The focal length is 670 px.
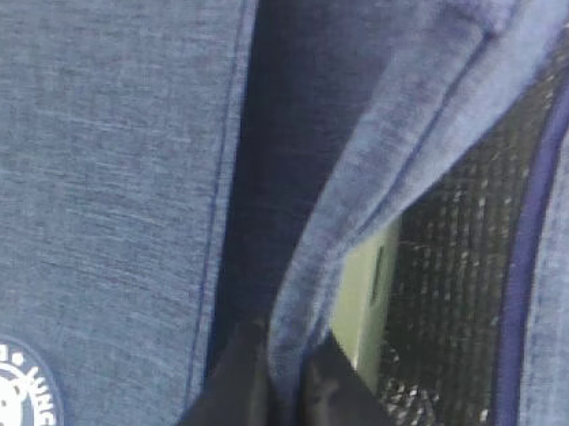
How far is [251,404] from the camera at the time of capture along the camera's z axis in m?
0.09

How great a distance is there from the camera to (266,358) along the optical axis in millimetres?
101

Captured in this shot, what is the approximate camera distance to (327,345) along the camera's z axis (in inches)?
4.18

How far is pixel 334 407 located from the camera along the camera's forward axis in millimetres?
87

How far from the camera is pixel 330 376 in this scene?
3.75 inches
